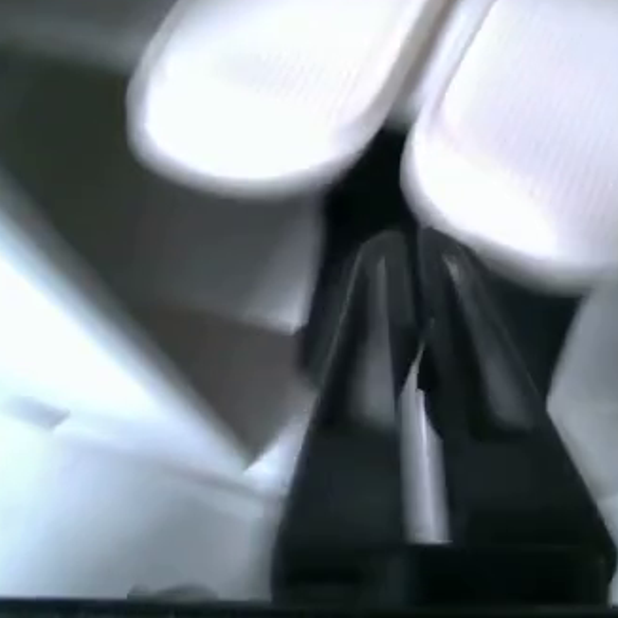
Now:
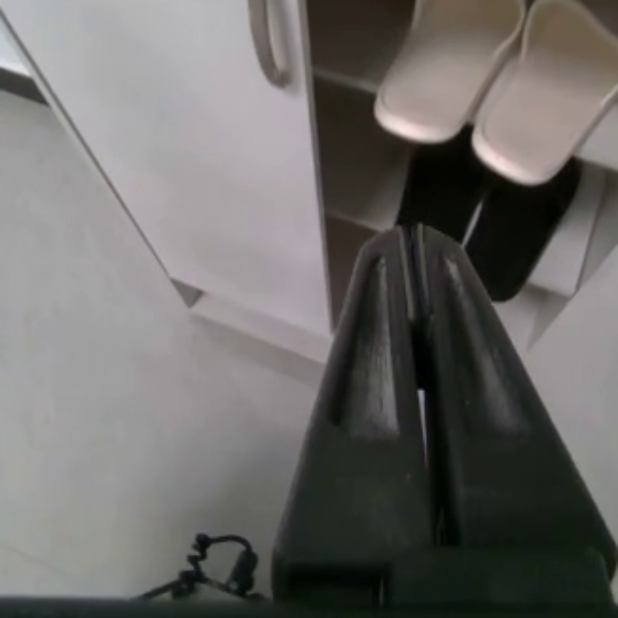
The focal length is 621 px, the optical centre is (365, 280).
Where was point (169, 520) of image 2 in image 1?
out of view
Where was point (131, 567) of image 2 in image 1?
out of view
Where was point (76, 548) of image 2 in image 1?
out of view
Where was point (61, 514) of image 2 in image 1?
out of view
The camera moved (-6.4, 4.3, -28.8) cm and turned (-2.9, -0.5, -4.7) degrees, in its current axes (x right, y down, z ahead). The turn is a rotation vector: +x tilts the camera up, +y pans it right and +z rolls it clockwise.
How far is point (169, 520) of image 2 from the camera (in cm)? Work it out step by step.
Match in image 1: out of view, so can't triangulate
Estimated depth ≈ 91.1 cm
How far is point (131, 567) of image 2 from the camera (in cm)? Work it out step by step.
Match in image 1: out of view, so can't triangulate
Estimated depth ≈ 89.5 cm
